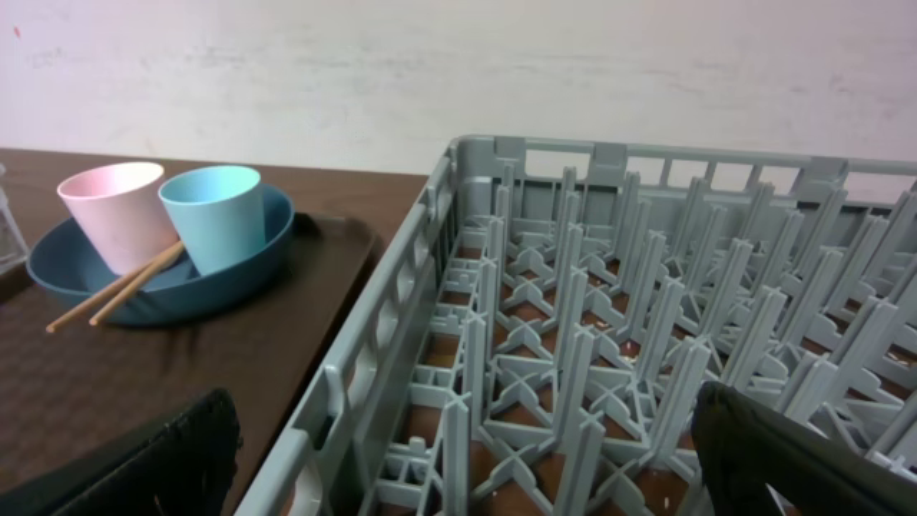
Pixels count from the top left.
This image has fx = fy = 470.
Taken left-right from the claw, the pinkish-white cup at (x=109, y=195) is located 11 in left.
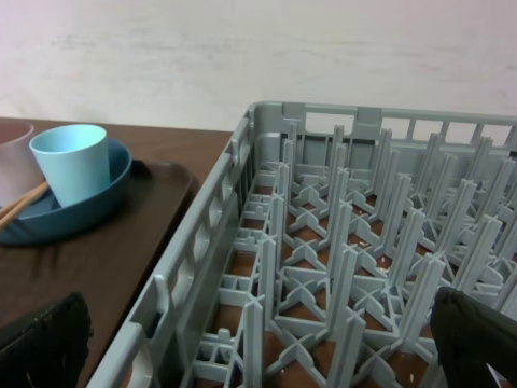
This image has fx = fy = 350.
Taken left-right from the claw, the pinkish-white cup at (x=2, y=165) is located 11 in left.
